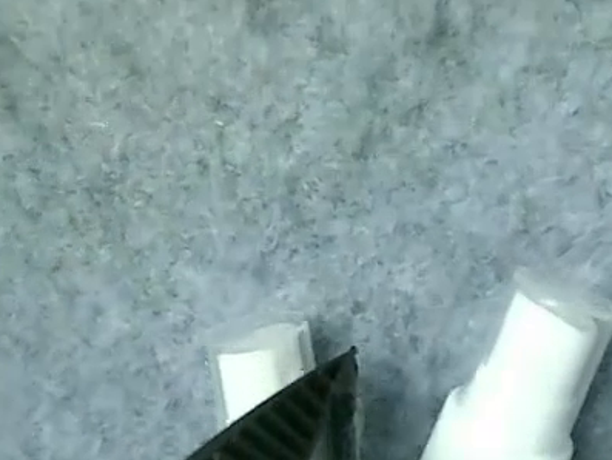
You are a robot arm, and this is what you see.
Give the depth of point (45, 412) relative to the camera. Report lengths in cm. Estimated at 14.7 centimetres.
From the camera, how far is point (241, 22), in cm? Around 11.8 centimetres.
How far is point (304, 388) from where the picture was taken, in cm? 11.3 centimetres or so.
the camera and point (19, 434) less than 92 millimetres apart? No
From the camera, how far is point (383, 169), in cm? 11.7 centimetres.
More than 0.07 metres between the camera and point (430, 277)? Yes
